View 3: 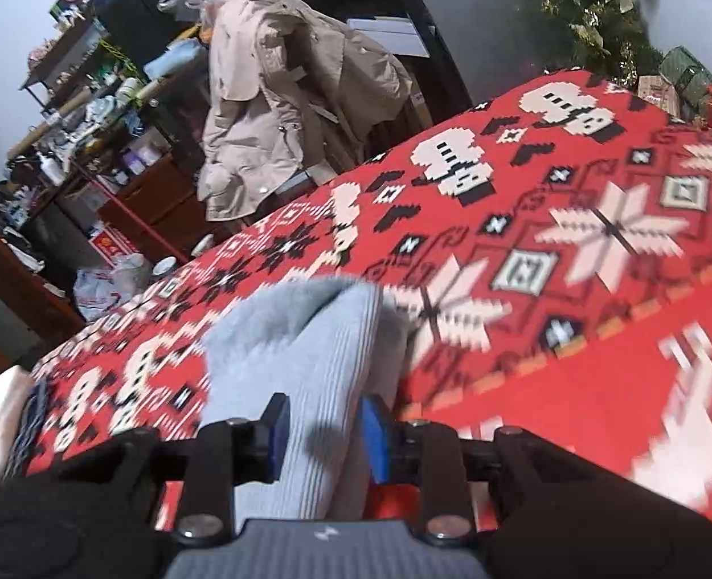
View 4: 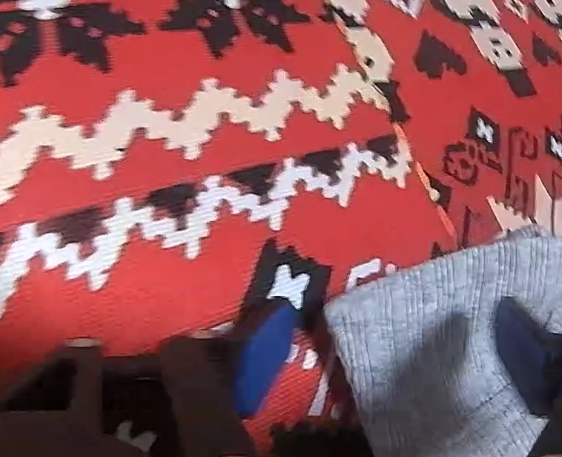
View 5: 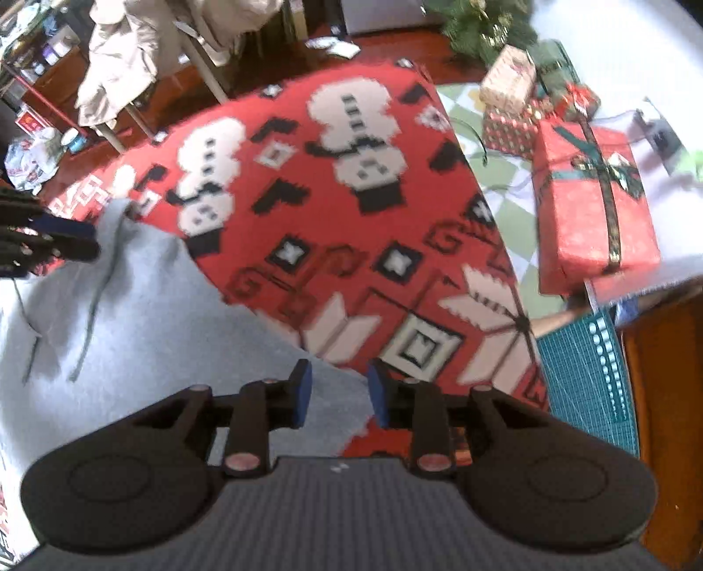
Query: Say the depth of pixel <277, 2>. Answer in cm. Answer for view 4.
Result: about 23.3 cm
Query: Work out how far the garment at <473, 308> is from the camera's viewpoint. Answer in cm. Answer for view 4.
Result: about 16.8 cm
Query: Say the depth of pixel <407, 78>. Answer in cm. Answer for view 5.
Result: about 23.8 cm
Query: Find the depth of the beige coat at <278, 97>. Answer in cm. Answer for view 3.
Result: about 80.3 cm
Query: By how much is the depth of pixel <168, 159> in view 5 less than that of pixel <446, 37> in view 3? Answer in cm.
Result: 92.9 cm
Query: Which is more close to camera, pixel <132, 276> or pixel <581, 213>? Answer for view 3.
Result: pixel <581, 213>
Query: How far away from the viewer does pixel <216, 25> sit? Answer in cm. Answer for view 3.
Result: about 84.5 cm
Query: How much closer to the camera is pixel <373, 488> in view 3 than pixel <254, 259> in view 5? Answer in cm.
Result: 2.9 cm
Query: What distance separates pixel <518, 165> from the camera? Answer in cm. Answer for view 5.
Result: about 73.1 cm
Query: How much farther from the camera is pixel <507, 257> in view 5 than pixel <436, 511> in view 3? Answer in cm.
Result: 12.0 cm
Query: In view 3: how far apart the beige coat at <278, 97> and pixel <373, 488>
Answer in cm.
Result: about 80.8 cm
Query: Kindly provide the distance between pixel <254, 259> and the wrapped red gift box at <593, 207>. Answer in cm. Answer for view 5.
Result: about 59.1 cm
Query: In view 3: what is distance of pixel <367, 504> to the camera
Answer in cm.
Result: about 17.5 cm
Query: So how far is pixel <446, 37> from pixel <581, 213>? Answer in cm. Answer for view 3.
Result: about 123.4 cm
